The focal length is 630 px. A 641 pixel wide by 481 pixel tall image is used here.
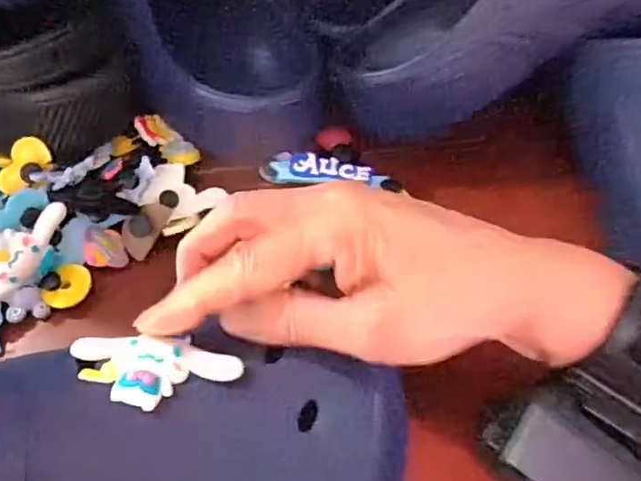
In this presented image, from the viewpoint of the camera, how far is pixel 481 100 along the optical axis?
0.352 metres

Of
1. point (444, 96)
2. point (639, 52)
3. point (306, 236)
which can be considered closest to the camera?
point (306, 236)

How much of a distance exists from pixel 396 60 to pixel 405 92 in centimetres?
2.1

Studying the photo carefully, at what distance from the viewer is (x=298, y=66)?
37.7cm

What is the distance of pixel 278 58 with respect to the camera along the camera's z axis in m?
0.378

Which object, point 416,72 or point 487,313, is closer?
point 487,313

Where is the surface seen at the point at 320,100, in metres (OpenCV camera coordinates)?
(0.000, -0.084, 0.374)

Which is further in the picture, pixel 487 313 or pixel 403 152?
pixel 403 152

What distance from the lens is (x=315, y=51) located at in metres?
0.376

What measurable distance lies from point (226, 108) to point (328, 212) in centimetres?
18.0

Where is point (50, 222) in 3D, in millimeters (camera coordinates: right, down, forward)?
(-135, -9, 309)

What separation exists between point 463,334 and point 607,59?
182mm

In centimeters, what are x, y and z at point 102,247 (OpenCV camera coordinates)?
(-11.4, 0.4, 32.7)

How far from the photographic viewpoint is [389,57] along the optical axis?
367 millimetres

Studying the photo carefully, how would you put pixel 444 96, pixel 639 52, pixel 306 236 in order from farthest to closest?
pixel 444 96, pixel 639 52, pixel 306 236

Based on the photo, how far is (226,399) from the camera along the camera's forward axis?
0.747ft

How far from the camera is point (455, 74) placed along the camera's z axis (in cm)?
35.5

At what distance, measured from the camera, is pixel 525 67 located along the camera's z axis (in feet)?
1.122

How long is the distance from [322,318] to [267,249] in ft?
0.103

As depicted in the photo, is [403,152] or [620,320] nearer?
[620,320]

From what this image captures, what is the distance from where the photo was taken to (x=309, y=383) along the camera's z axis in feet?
0.770

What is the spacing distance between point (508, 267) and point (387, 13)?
21.0 centimetres
